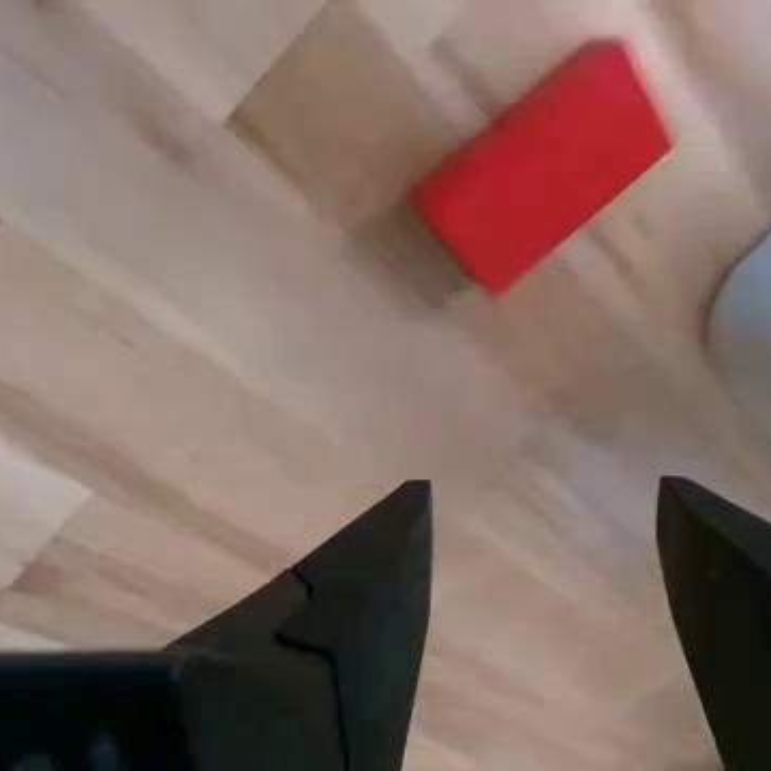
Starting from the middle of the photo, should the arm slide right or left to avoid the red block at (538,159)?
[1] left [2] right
1
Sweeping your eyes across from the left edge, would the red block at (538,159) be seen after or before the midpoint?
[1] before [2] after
2
